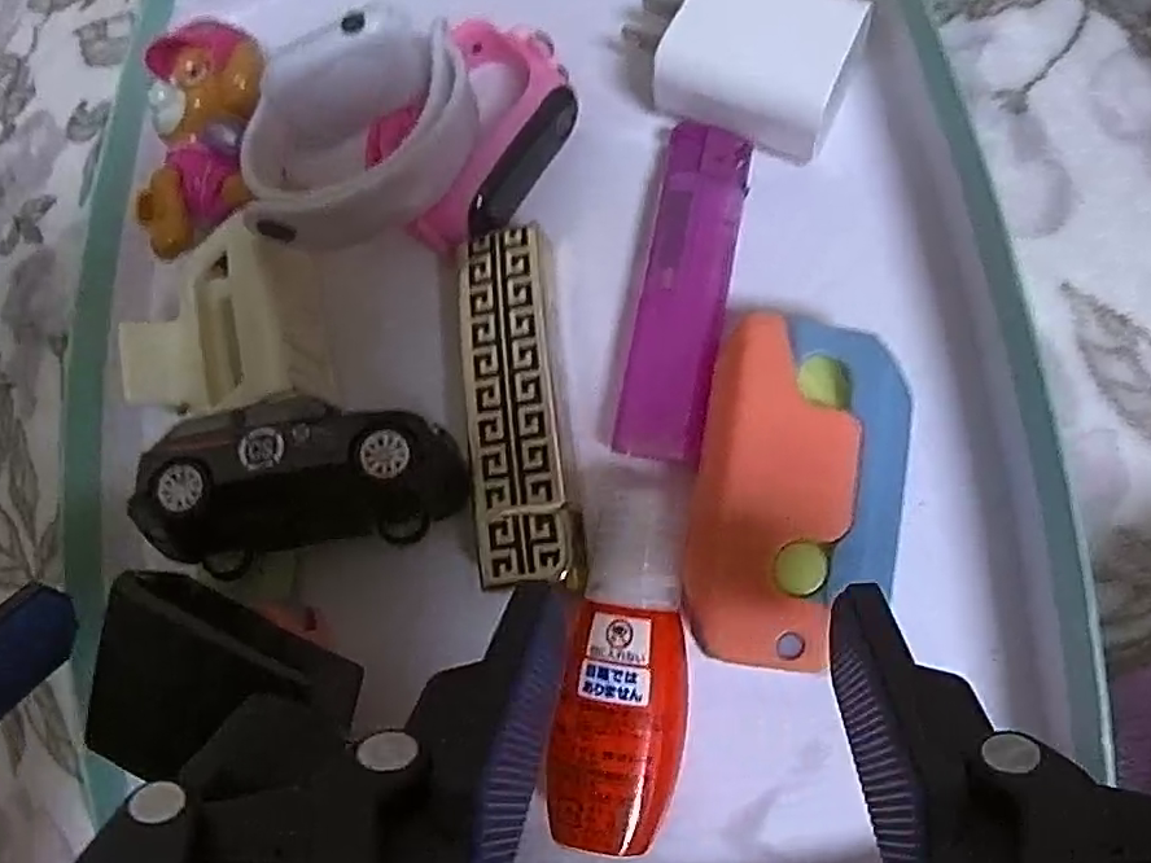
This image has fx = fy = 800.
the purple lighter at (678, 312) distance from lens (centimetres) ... 17
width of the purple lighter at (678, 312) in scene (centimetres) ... 2
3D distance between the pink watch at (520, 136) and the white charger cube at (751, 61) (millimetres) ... 56
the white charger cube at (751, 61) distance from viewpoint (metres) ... 0.17
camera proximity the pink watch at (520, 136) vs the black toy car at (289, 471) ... black toy car
